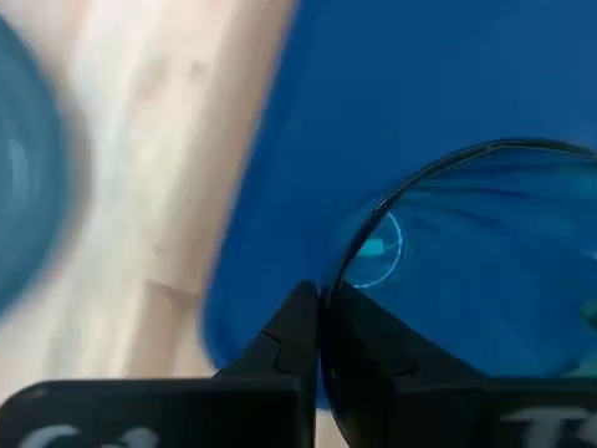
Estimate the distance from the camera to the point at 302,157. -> 12.4in.
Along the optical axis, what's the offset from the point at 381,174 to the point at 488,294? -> -9.0in.
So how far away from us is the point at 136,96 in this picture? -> 11.0in.
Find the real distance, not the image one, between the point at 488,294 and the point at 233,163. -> 9.0in.
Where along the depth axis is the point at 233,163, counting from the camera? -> 11.9in.
